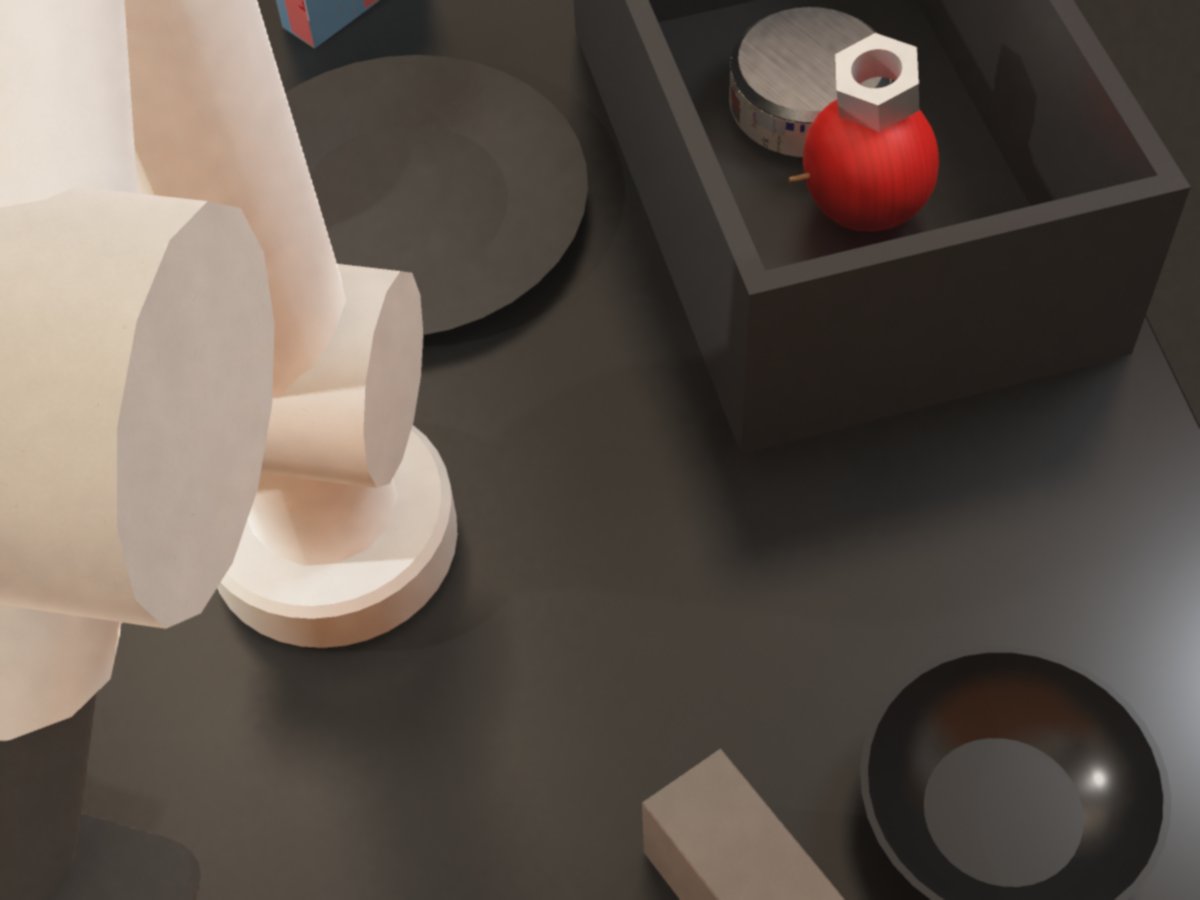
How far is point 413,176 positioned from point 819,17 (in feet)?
0.76

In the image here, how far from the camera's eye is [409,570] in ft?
2.55

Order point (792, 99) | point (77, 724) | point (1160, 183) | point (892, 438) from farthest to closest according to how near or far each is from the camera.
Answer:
point (792, 99)
point (892, 438)
point (1160, 183)
point (77, 724)

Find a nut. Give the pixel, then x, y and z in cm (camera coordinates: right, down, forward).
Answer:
[872,64], at (13.2, -18.7, 86.7)

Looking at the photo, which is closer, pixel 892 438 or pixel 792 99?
pixel 892 438

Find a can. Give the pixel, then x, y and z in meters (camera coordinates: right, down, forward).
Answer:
(790, 74), at (0.099, -0.196, 0.931)

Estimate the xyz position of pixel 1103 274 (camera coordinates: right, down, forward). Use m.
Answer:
(0.228, -0.079, 0.807)

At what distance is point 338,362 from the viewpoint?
0.67 m

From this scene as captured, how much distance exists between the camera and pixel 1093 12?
1.95 meters

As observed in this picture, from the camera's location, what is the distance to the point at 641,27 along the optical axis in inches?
32.98

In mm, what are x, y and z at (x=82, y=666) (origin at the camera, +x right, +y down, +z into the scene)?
(-113, 47, 390)

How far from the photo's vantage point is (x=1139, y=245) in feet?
2.61

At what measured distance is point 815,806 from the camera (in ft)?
2.45

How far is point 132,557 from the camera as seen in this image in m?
0.34

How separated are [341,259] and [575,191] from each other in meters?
0.12

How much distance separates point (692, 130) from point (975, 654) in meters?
0.26

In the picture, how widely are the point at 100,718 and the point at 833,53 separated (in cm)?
49.8

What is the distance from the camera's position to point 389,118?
969 mm

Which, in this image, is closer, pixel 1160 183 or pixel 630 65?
pixel 1160 183
